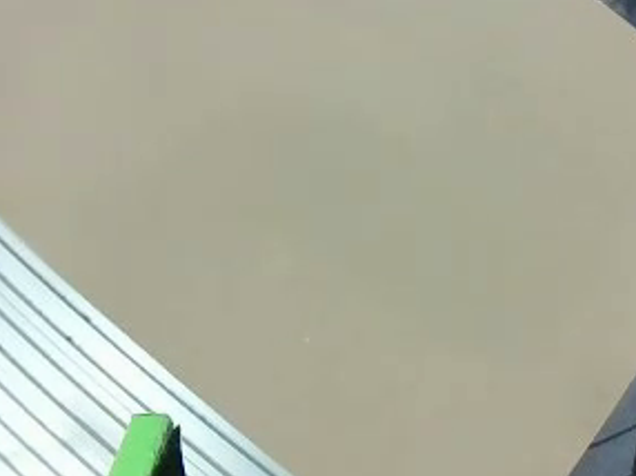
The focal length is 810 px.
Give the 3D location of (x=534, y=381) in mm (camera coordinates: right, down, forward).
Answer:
(203, 136, 734)

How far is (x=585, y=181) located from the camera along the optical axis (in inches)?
30.95

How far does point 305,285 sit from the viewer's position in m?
0.745

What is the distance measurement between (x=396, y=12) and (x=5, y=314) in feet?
1.778

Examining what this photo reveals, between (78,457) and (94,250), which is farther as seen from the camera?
(78,457)

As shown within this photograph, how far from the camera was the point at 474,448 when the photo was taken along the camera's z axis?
71.7 centimetres

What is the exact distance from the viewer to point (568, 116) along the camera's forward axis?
80.2 cm

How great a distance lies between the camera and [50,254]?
740 millimetres

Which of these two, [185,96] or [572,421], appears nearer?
[572,421]

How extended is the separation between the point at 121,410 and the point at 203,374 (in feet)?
0.575

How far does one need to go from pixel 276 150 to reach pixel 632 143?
1.216ft

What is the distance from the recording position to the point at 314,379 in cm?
72.5

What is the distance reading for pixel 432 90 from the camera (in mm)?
800

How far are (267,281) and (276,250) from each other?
0.031m

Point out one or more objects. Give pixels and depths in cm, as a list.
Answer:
- tan table (250, 96): 78.7 cm

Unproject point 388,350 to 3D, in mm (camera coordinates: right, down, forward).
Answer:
(64, 103, 735)

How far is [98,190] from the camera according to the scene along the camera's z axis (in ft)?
2.480
